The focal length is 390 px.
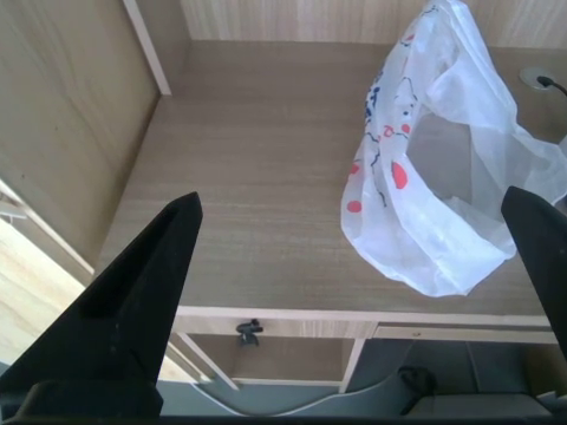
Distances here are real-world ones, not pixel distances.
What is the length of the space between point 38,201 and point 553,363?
1.042m

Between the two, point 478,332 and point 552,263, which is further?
point 478,332

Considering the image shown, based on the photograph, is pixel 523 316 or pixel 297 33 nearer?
pixel 523 316

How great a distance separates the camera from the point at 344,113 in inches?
21.79

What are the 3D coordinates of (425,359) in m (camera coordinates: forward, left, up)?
(1.005, -0.372, -0.387)

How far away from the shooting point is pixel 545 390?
2.912ft

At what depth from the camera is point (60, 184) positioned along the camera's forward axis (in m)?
0.411

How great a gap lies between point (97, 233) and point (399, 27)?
0.530 metres

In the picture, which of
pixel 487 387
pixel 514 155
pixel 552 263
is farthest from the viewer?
pixel 487 387

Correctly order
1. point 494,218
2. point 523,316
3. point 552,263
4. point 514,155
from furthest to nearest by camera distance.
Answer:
point 514,155 → point 494,218 → point 523,316 → point 552,263

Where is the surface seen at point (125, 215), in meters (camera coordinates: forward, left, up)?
(0.469, 0.182, -0.004)

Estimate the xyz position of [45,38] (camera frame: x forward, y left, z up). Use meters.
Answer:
(0.377, 0.216, 0.158)

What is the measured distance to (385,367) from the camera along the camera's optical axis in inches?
39.41

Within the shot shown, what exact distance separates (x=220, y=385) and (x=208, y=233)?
0.701 meters

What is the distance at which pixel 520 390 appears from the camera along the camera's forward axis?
3.094ft

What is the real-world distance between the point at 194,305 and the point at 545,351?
0.902 meters

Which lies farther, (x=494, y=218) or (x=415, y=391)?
(x=415, y=391)

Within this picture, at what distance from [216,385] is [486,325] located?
786 millimetres

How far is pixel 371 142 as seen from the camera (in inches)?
17.10

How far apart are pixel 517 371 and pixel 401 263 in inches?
33.62

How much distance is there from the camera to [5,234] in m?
0.381

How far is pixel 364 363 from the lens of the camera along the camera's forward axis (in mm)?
1013

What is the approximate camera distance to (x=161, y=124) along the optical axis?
55.4 cm
